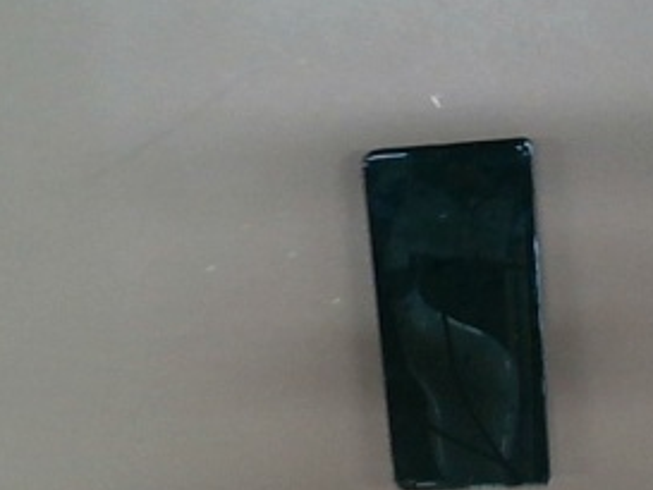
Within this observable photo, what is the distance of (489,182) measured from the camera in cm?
38.7

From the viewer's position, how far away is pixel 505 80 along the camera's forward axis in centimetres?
38.6

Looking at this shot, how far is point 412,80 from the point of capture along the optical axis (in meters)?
0.39

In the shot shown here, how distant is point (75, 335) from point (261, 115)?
0.13 meters

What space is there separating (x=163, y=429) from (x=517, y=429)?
6.49 inches

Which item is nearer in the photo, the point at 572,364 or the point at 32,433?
the point at 572,364

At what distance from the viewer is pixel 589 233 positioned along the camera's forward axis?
0.39m

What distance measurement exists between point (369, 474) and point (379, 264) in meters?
0.10

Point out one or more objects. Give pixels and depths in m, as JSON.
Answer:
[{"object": "glossy rectangular phone", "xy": [458, 316], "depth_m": 0.401}]

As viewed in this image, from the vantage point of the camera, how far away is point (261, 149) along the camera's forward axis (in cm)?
40.7

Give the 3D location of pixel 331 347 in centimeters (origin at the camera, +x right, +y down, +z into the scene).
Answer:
(0.3, 4.7, 42.2)

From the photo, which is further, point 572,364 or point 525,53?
point 572,364

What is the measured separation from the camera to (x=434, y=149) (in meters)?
0.39

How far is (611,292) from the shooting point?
0.40m

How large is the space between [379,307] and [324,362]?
40mm

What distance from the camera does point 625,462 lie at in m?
0.41

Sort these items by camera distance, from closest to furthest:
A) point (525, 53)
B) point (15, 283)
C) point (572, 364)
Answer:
point (525, 53) → point (572, 364) → point (15, 283)

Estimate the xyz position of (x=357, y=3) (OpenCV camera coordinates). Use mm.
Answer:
(14, -99, 388)
